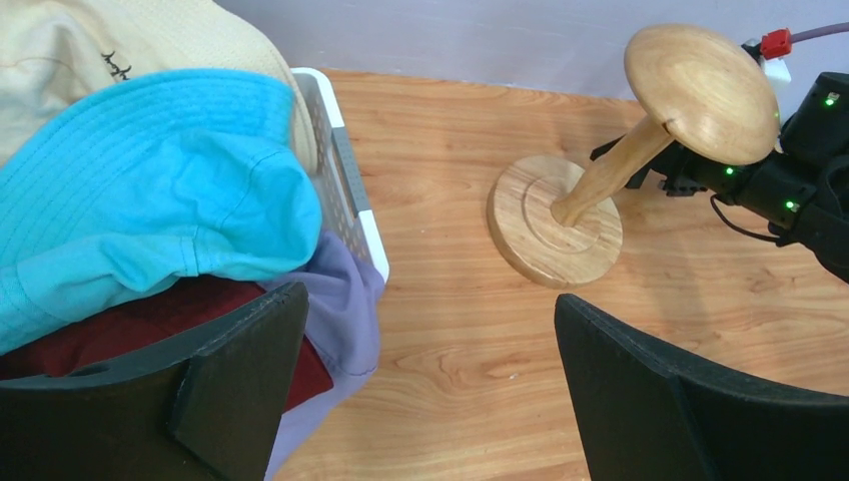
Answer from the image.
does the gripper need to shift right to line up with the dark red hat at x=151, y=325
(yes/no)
No.

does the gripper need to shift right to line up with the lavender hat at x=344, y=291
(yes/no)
No.

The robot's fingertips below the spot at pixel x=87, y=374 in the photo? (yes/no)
No.

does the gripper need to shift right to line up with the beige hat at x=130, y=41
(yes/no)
No.

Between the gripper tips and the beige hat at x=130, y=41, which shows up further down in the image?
The gripper tips.

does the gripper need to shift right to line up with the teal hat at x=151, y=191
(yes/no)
No.

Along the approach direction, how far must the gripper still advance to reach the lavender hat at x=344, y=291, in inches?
Roughly 3.1 inches.

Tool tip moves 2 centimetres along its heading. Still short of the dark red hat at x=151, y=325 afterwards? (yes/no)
Yes.

